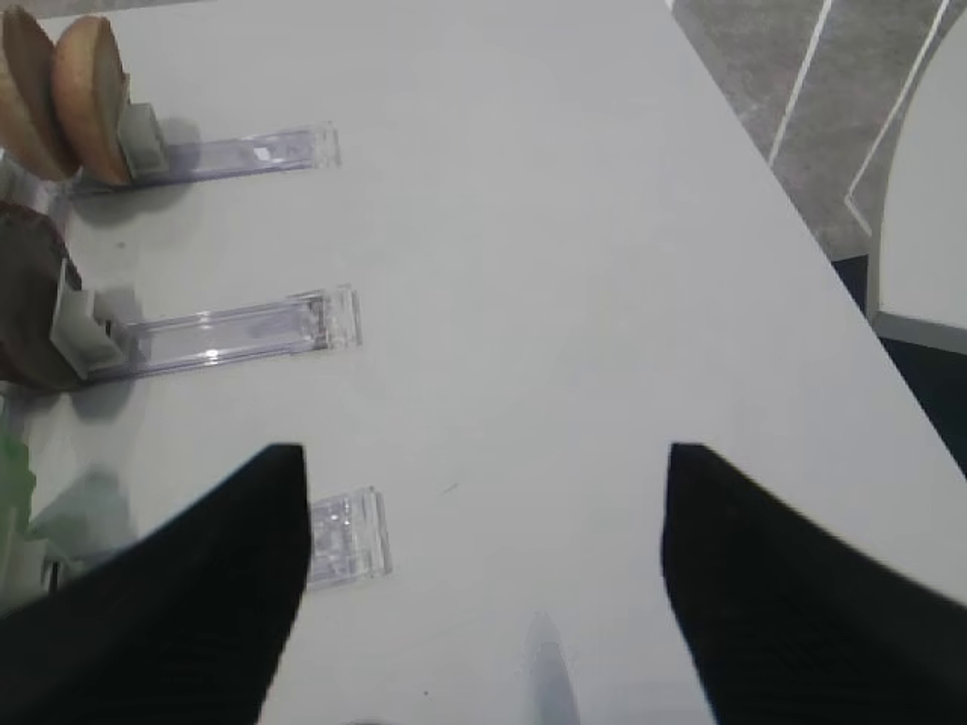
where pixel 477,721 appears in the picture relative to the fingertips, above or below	below
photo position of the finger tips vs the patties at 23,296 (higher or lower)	lower
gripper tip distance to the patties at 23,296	24.2 cm
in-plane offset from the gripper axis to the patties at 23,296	left 17.5 cm, then down 2.1 cm
